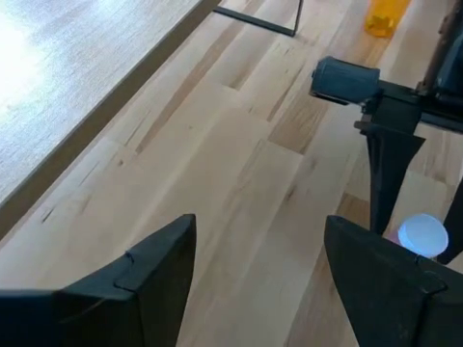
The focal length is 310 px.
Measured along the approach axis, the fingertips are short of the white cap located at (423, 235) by 6.6 centimeters.
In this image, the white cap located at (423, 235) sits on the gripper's right.
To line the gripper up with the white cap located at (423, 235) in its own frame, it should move 10.1 centimeters right and 4.1 centimeters down.
